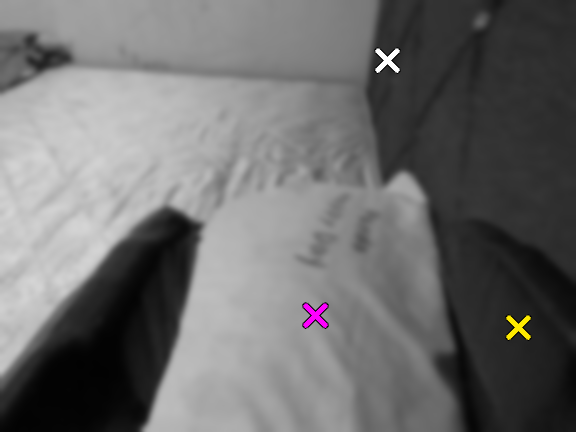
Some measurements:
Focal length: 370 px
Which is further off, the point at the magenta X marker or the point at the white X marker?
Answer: the point at the white X marker
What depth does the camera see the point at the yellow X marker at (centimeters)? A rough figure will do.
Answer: 7 centimetres
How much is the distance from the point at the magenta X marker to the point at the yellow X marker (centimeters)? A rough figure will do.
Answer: 26 centimetres
